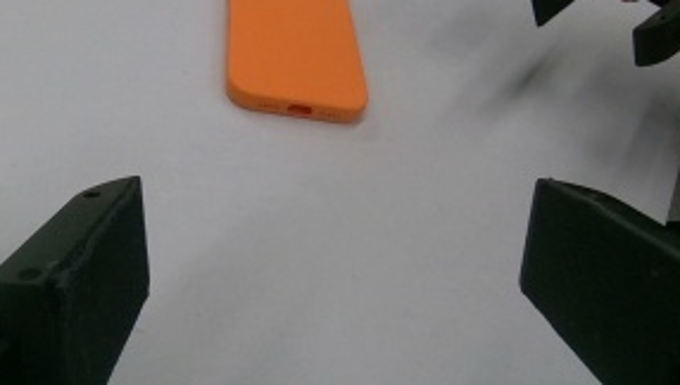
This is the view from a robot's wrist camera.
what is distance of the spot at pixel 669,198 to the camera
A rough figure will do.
It's 0.33 metres away.

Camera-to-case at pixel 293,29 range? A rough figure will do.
Maybe 0.29 metres.

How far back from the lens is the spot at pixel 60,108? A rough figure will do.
About 0.22 metres from the camera.

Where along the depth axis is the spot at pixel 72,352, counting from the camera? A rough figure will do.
Close to 0.07 metres.

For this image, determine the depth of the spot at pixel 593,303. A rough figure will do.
It's about 0.09 metres away.

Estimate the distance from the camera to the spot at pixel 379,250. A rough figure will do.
I'd estimate 0.23 metres.

